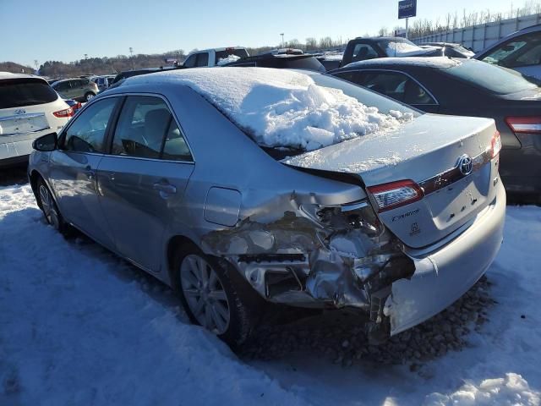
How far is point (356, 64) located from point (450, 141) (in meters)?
3.56

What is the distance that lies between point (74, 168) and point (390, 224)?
9.62ft

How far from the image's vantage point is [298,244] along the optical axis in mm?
2146

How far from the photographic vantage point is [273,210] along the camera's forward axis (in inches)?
85.5

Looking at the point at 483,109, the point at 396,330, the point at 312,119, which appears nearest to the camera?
the point at 396,330

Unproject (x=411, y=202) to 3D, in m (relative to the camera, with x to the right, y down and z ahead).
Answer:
(0.67, 0.00, 2.12)

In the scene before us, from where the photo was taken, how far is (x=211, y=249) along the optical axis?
8.11 ft

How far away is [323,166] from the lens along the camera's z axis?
2.14 meters

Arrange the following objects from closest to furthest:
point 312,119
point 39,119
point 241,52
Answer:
point 312,119 < point 39,119 < point 241,52

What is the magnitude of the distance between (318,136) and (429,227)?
755 millimetres

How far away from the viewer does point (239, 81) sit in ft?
9.95

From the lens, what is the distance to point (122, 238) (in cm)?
347

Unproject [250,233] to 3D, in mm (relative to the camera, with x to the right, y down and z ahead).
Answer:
(-101, 157, 2273)

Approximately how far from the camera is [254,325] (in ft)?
8.31

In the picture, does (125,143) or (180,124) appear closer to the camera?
(180,124)

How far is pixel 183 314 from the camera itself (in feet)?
10.2

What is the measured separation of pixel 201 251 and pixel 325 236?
85cm

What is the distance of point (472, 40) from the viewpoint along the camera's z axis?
30.6 m

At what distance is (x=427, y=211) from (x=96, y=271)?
2.85 meters

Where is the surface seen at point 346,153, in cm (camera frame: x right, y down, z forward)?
(39, -25, 229)

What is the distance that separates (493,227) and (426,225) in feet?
2.27

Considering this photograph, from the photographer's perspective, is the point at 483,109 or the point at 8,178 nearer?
the point at 483,109
